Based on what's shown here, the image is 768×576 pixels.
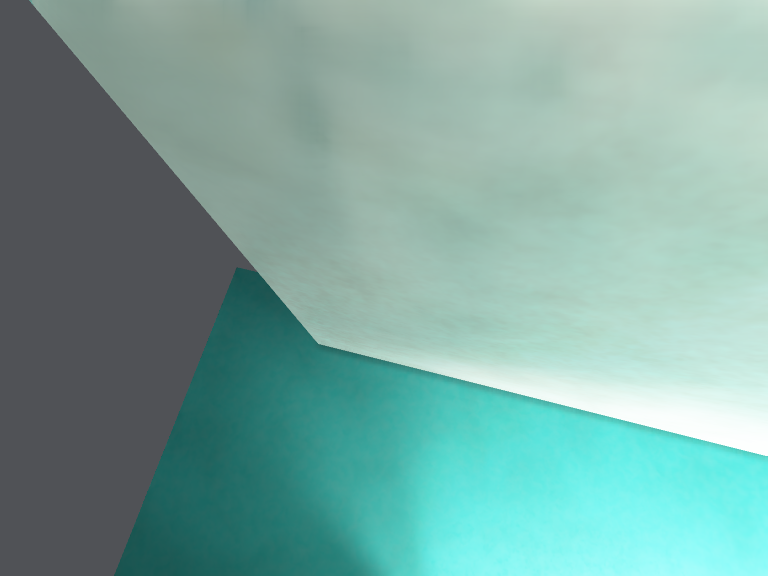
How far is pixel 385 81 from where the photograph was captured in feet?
1.500

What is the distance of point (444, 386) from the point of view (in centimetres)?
218.3

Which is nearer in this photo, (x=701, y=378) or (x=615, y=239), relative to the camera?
(x=615, y=239)

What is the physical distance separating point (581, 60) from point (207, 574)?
239.6cm

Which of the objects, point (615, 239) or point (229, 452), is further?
point (229, 452)

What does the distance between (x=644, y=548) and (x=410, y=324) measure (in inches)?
64.27

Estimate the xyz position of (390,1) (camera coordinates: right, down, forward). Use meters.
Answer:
(0.006, -0.255, 0.371)

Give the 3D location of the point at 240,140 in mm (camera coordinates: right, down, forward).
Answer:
(-219, -225, 634)

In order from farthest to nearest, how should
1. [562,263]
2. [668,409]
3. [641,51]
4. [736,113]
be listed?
1. [668,409]
2. [562,263]
3. [736,113]
4. [641,51]

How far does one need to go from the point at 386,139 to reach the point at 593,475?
6.914ft

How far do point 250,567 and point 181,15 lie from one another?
2.214 meters

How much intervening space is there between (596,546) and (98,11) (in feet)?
8.098

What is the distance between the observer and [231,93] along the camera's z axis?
1.769 ft

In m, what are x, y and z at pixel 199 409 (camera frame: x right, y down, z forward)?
(-0.964, 0.635, 2.176)

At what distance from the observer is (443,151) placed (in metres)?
0.541

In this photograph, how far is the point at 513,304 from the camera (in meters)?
0.988

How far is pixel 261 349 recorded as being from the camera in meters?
2.273

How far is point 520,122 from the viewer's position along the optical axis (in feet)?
1.521

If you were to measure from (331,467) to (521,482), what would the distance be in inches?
36.65

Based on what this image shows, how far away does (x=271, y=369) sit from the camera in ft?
7.335

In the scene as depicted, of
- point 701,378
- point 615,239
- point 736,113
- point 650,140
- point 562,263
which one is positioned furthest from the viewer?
point 701,378

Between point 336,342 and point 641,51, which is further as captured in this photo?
point 336,342

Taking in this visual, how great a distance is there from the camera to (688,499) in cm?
198.1
